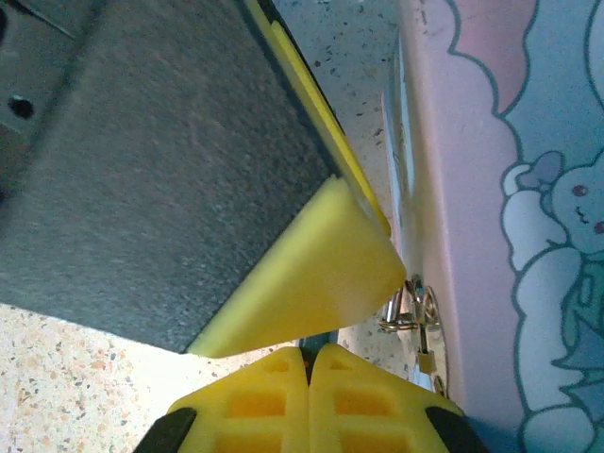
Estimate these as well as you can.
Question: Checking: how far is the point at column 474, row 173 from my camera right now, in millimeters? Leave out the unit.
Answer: 58

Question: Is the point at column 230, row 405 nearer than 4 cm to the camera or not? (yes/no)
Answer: No.

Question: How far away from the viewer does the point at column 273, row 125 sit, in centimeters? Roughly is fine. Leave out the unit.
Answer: 4

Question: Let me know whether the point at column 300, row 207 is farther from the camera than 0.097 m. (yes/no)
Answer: No.

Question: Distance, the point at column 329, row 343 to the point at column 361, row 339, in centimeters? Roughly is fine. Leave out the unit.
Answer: 5

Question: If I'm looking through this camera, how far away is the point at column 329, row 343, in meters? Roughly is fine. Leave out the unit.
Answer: 0.09

